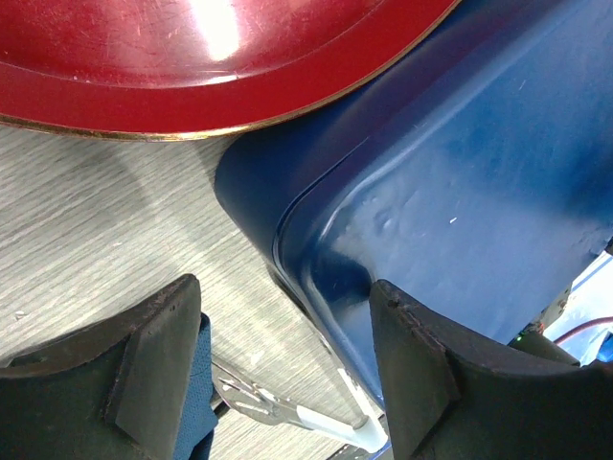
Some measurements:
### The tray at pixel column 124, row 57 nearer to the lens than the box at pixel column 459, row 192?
Yes

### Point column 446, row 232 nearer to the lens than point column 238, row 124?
No

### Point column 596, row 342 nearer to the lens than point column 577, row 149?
No

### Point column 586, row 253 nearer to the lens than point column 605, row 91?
No

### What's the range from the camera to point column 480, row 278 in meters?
Approx. 0.196 m

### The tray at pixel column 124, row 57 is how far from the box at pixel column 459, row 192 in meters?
Approx. 0.125 m

